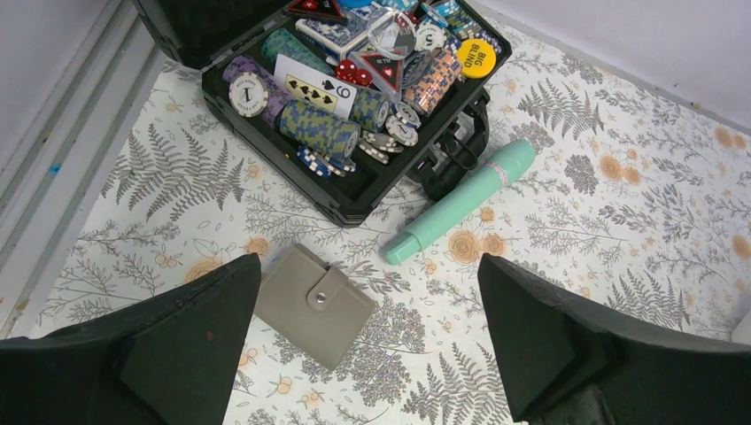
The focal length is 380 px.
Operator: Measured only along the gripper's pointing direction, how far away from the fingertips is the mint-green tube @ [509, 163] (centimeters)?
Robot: ~25.8cm
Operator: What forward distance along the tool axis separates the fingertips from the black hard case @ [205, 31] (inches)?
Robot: ~10.7in
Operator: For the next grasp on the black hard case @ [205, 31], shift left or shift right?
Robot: left
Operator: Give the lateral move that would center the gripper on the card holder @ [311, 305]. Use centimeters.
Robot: 6.0cm to the left
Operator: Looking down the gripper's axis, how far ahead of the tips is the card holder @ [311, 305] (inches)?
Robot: ~3.3in
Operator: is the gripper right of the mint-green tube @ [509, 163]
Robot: nope
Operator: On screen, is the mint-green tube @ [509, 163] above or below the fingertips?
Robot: above
